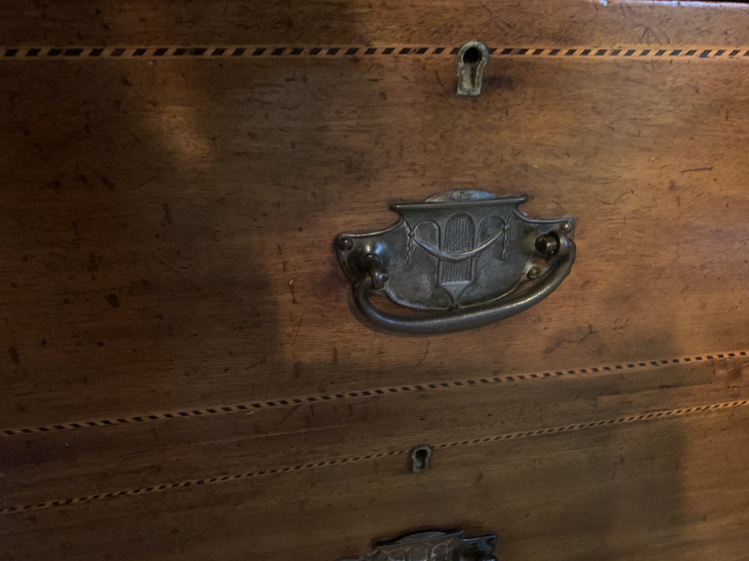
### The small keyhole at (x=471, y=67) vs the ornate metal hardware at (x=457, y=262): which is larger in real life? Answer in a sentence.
Comparing the ornate metal hardware at (x=457, y=262) with the small keyhole at (x=471, y=67) by longest dimension, the larger is the ornate metal hardware.

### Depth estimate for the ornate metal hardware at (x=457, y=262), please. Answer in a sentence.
In this image, the depth of the ornate metal hardware at (x=457, y=262) is roughly 11.9 in.

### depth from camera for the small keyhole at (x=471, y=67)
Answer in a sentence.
Seen from the camera, the small keyhole at (x=471, y=67) lies at a depth of 10.6 in.

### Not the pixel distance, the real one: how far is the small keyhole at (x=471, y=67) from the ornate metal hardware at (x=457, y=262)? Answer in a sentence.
distance from the small keyhole at (x=471, y=67) to the ornate metal hardware at (x=457, y=262) is roughly 3.2 in

